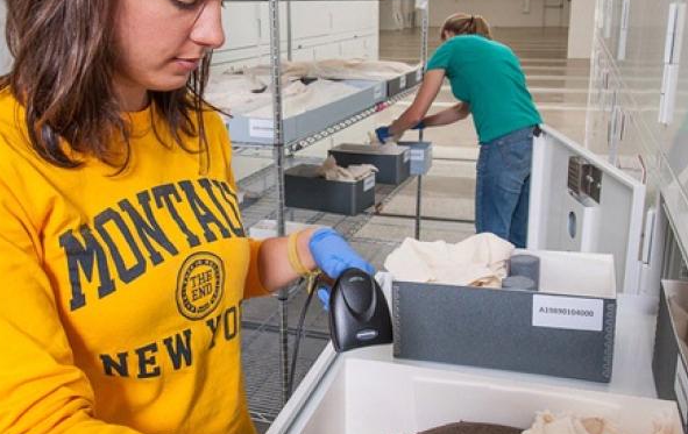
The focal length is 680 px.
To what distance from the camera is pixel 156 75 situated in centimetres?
100

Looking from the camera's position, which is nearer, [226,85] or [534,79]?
[226,85]

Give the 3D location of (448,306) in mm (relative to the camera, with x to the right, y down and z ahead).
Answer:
(190, 162, 1240)

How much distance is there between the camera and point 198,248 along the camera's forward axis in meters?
1.06

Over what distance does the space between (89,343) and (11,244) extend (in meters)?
0.21

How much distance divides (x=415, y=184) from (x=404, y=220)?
0.92 m

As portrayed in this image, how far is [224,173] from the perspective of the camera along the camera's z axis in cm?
126

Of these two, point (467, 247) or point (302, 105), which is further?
point (302, 105)

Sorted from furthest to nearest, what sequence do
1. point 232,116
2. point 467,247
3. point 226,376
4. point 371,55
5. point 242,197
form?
point 371,55, point 242,197, point 232,116, point 467,247, point 226,376

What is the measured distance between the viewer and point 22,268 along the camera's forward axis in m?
0.82

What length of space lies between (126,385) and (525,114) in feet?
10.1

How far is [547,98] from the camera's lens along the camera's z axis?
988cm

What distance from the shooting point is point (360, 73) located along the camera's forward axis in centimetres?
331

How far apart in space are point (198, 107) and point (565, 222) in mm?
1312

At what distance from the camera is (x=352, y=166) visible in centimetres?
345

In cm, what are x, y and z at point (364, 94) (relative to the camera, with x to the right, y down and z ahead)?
(9, -55, 299)

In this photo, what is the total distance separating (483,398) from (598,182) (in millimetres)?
763

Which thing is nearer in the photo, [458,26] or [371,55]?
[458,26]

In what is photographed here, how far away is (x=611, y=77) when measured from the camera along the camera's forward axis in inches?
115

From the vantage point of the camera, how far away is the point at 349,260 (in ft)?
4.15

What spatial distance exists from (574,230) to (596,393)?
928 mm

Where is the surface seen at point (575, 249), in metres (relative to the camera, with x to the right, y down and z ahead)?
(0.67, 0.09, 1.98)

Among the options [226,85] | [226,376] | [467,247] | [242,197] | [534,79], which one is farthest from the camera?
[534,79]
